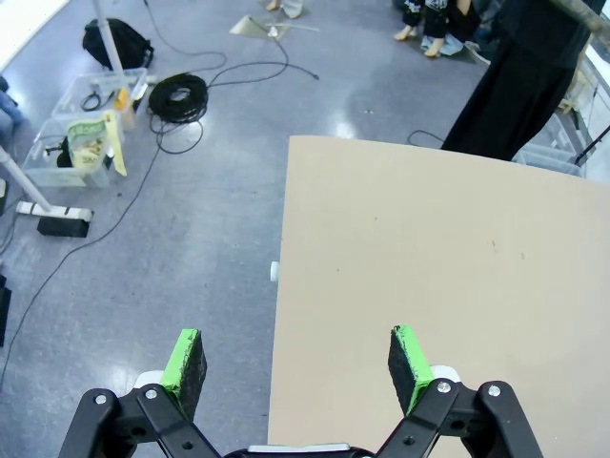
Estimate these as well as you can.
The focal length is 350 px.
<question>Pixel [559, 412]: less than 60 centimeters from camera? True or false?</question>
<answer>True.</answer>
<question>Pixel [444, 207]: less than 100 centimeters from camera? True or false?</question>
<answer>True.</answer>
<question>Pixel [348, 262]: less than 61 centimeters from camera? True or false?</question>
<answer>True.</answer>
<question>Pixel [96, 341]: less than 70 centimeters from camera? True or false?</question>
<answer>False.</answer>
